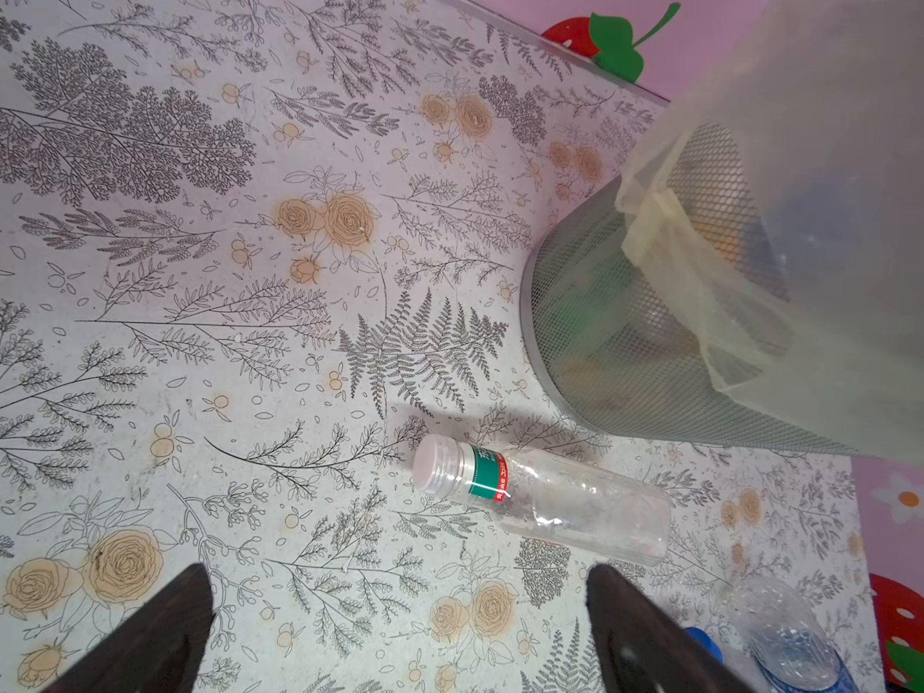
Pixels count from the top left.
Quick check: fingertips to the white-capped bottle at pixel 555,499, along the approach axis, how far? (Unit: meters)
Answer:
0.133 m.
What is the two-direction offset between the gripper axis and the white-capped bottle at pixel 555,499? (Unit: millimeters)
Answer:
102 mm right, then 111 mm down.
